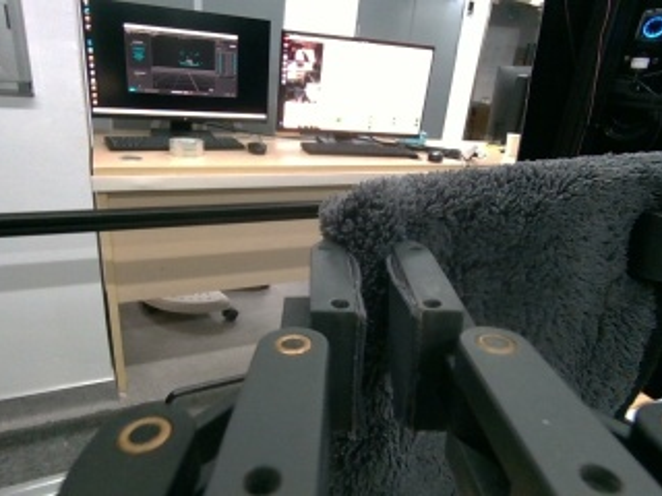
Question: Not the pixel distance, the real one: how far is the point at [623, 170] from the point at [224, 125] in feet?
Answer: 5.5

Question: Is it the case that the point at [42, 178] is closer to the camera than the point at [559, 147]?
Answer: Yes.

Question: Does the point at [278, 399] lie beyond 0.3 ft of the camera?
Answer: No.

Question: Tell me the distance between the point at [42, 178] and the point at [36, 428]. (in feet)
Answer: 2.3

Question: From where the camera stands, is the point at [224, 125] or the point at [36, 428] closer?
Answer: point at [36, 428]

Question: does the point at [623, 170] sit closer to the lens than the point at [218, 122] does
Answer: Yes.

